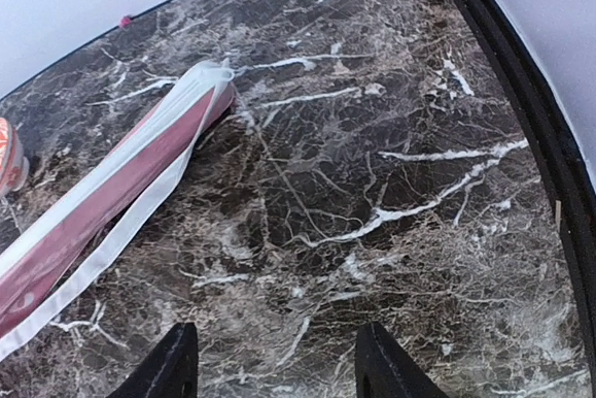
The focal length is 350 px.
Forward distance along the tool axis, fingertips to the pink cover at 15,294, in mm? Looks like 74mm.
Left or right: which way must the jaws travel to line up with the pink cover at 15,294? Left, I think.
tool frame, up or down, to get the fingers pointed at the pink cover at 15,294 Shift down.
